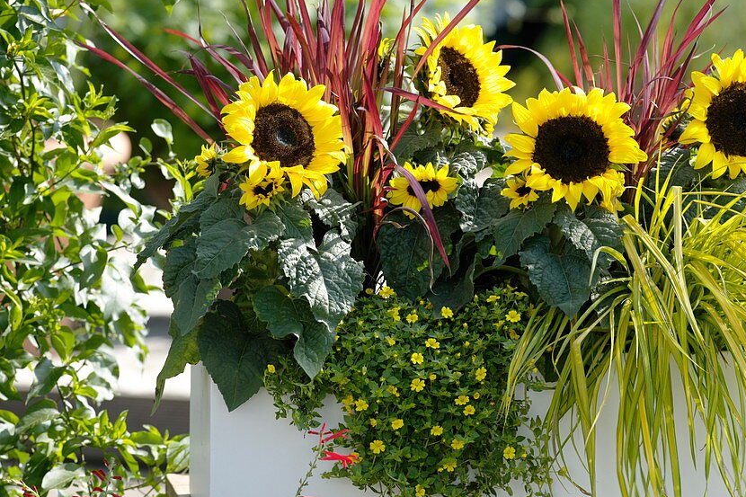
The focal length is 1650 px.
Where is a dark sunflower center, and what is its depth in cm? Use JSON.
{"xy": [740, 120], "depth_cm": 164.3}
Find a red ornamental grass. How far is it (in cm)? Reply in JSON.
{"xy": [324, 62], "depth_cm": 163.0}
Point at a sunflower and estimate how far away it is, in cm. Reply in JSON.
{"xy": [572, 145], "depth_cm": 159.3}
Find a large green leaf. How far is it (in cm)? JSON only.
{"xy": [235, 353], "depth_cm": 158.1}
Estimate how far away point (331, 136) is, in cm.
156.7
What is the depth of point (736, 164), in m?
1.65
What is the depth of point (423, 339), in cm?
159.6
